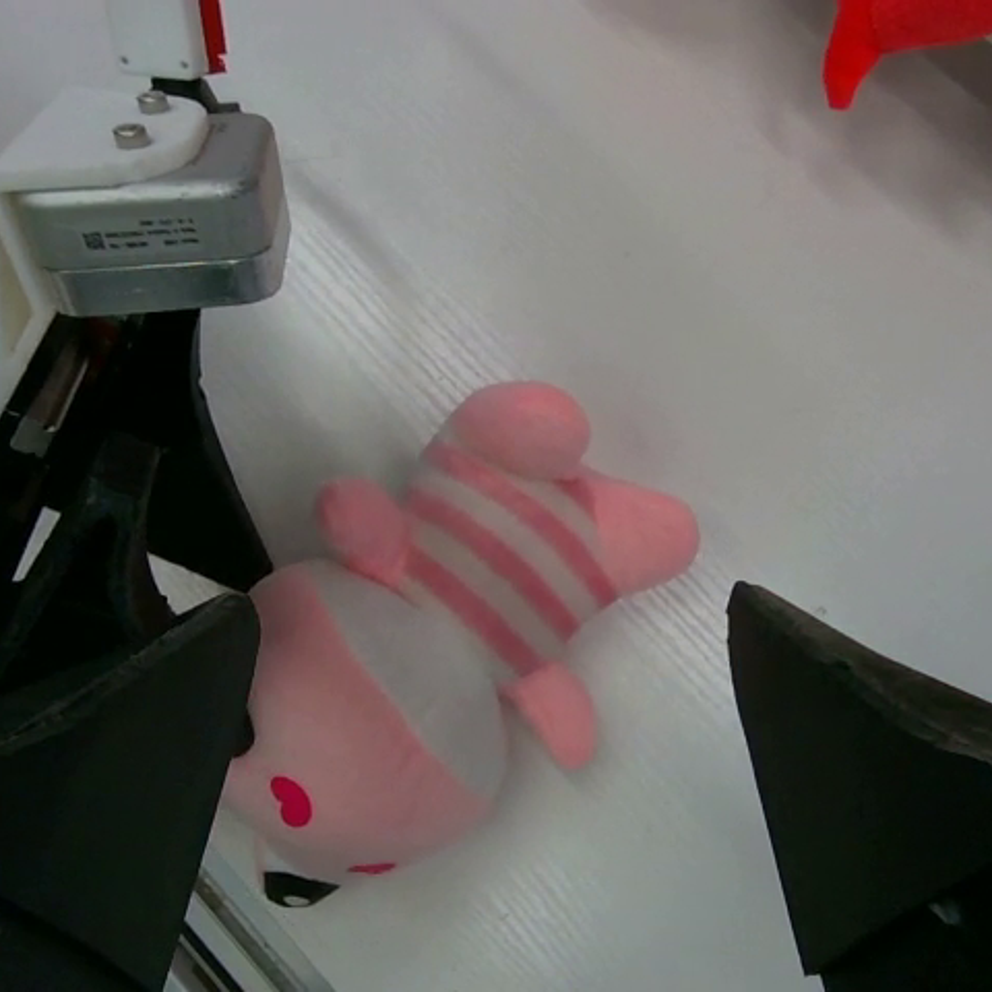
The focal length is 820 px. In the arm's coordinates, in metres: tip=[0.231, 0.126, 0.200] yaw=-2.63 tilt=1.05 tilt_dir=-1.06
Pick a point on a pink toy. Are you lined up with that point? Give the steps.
Pink toy: pixel (443, 614)
Spot straight below the gripper: (506, 625)
Error right in the image: about -0.020 m
Error up in the image: about 0.003 m
Image right, in the arm's axes = (cos(yaw), sin(yaw)) = (cos(-2.63), sin(-2.63)) = (-0.872, -0.490)
Image up, in the arm's axes = (-sin(yaw), cos(yaw)) = (0.490, -0.872)
Move = error right * image right + error up * image up = -0.020 * (-0.872, -0.490) + 0.003 * (0.490, -0.872) = (0.019, 0.007) m
Goal = tip + move = (0.231, 0.126) + (0.019, 0.007) = (0.250, 0.133) m
Length of the move = sqrt(0.019^2 + 0.007^2) = 0.02025 m
Lined up (within 0.02 m)? 0.02025 >= 0.02, so no
